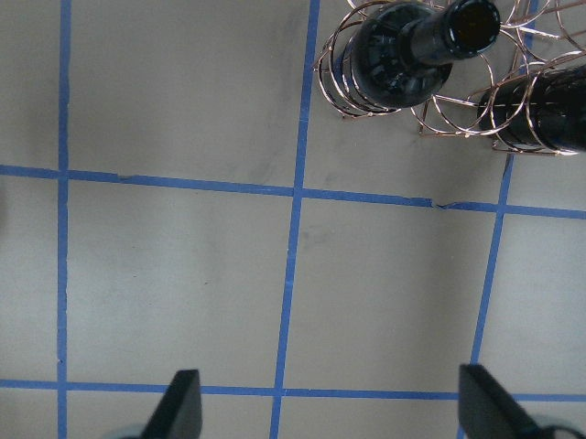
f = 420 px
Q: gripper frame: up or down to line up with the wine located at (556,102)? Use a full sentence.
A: In the end effector's frame, the vertical direction toward the wine located at (556,102) is up.
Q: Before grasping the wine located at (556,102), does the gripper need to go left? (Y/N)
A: N.
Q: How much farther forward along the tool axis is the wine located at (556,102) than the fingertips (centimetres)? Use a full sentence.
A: Depth-wise, along the approach, the wine located at (556,102) lies in front of the fingers by 19.3 centimetres.
